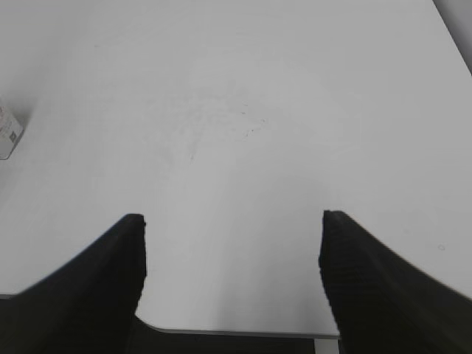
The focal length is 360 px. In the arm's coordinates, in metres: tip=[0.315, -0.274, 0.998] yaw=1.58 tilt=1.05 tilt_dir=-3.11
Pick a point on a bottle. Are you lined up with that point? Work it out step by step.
Bottle: pixel (8, 137)
Spot straight below the gripper: below the picture
Gap right in the picture ≈ -0.267 m
Gap up in the picture ≈ 0.231 m
Picture right, in the arm's axes = (cos(yaw), sin(yaw)) = (cos(1.58), sin(1.58)) = (-0.009, 1.000)
Picture up, in the arm's axes = (-sin(yaw), cos(yaw)) = (-1.000, -0.009)
Move = gap right * picture right + gap up * picture up = -0.267 * (-0.009, 1.000) + 0.231 * (-1.000, -0.009) = (-0.229, -0.269) m
New position = tip + move = (0.315, -0.274) + (-0.229, -0.269) = (0.086, -0.543) m
Length of the move = sqrt((-0.229)^2 + (-0.269)^2) = 0.353 m
Lined up (within 0.02 m)? 0.353 >= 0.02, so no
